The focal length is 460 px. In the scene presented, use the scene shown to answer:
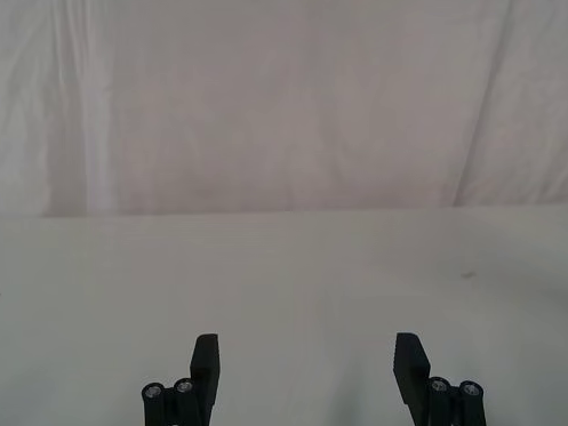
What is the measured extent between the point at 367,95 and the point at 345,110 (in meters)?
0.033

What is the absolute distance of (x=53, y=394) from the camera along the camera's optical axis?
1.046 feet

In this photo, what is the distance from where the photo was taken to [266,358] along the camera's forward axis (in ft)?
1.158

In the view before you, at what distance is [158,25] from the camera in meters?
0.500

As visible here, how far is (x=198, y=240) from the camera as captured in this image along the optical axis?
515mm

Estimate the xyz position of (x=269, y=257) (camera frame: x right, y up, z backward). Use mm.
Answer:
(-16, -47, -483)

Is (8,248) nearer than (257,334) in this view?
No

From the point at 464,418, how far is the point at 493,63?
0.550 meters

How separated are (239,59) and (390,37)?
0.607 ft

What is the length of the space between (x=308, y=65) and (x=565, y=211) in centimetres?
39.7

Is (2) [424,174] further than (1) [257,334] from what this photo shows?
Yes

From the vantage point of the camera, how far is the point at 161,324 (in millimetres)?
387

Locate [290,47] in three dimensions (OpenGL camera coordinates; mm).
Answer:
(8, 198, -532)

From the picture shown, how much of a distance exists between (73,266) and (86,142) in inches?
6.90

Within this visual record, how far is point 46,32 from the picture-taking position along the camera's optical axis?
490mm

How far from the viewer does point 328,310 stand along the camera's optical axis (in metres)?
0.408

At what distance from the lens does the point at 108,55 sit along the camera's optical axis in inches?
20.04

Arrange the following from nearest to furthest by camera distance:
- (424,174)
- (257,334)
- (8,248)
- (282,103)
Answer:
(257,334)
(8,248)
(282,103)
(424,174)

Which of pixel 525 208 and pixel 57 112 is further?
pixel 525 208

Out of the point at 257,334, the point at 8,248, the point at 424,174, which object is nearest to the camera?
the point at 257,334

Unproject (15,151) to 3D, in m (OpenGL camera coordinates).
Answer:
(-0.332, 0.077, -0.552)

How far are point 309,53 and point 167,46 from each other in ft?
0.546

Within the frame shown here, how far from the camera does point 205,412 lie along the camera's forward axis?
0.157m
